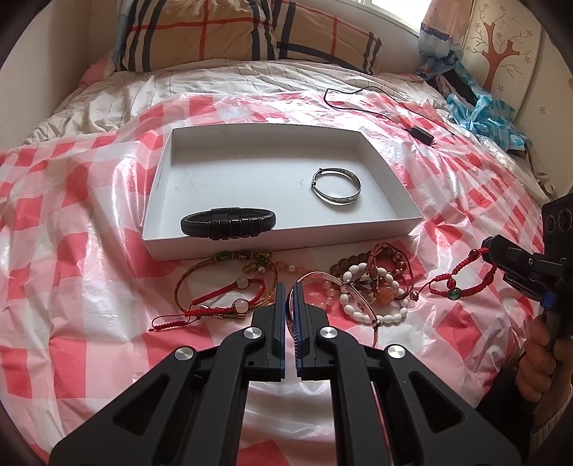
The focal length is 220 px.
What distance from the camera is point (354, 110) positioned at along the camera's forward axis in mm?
482

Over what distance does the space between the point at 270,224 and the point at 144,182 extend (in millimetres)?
182

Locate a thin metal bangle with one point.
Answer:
[317,275]

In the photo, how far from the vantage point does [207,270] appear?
0.586 feet

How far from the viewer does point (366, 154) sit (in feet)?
1.03

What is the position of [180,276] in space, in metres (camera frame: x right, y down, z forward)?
(-0.089, 0.037, 0.171)

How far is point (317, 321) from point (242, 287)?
0.10m

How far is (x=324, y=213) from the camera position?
0.24 meters

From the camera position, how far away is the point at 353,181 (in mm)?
289

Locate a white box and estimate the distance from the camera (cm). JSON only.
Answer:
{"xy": [251, 247], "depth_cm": 18.8}

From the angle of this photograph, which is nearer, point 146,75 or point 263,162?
point 263,162

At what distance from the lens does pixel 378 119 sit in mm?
484

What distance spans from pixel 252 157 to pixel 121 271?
0.689 ft

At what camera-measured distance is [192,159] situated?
0.26 meters

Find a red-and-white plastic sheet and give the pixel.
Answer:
(72, 251)

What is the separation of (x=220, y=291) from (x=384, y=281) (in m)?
0.15

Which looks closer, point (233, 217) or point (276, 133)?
point (233, 217)

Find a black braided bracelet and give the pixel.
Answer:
(229,224)

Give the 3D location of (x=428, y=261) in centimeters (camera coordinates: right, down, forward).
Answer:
(16.7, 3.2, 21.7)

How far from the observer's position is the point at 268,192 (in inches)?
9.76

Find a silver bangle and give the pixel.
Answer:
(336,186)

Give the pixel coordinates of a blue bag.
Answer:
(480, 111)
